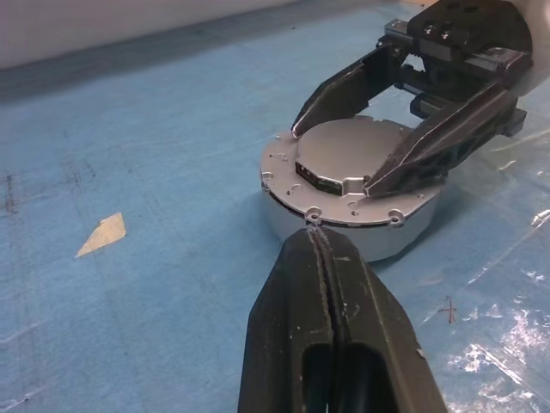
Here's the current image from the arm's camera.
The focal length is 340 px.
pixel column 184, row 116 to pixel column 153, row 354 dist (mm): 250
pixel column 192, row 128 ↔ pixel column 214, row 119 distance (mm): 25
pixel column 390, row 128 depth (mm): 190
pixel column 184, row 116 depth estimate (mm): 342
